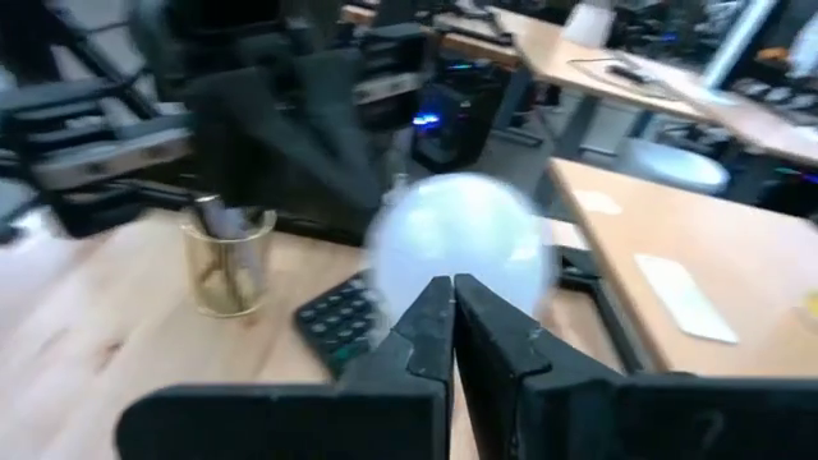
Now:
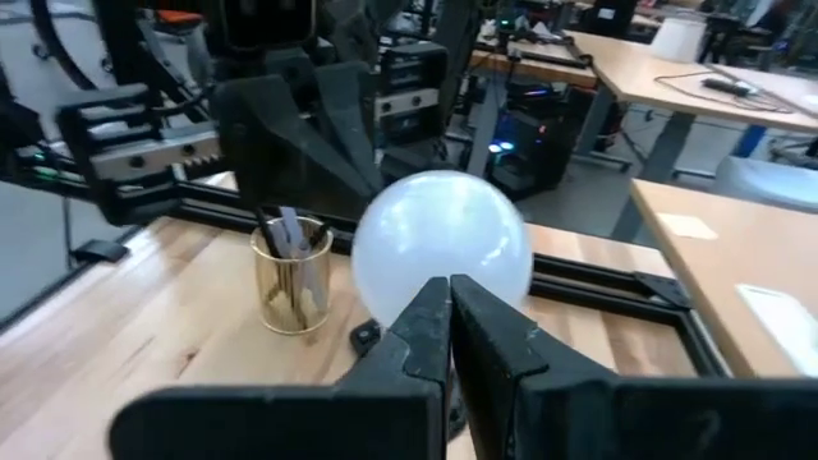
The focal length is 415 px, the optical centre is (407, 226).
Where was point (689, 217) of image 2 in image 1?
[599, 194]
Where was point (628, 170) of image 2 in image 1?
[541, 146]
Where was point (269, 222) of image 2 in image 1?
[201, 200]
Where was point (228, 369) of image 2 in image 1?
[160, 358]
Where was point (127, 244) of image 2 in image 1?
[18, 224]
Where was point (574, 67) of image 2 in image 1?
[497, 44]
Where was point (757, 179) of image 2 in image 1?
[650, 159]
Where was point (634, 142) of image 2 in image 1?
[547, 120]
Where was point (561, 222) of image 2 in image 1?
hidden
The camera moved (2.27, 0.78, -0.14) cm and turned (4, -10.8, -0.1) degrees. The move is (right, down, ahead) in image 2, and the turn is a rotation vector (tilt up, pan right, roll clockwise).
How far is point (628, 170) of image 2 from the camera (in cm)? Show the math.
In image 1: (541, 146)
Lens distortion: small
Without the rotation = (541, 146) rotated by (-4, 10.8, 0.1) degrees = (632, 171)
Disparity in x = 632 - 628 = 4 px, too small to triangulate
Depth ≈ 286.5 cm
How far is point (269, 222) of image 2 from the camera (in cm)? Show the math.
In image 1: (201, 200)
Lens distortion: small
Without the rotation = (201, 200) rotated by (-4, 10.8, 0.1) degrees = (291, 230)
Disparity in x = 291 - 269 = 22 px
Pixels from centre = 291 - 407 = -116 px
Depth = (focal length × move right - pixels from centre × move ahead) / disparity = (415 × 2.27 - (-116) × (-0.14)) / 22 = (942.05 - 16.24) / 22 = 925.81 / 22 = 42.1 cm
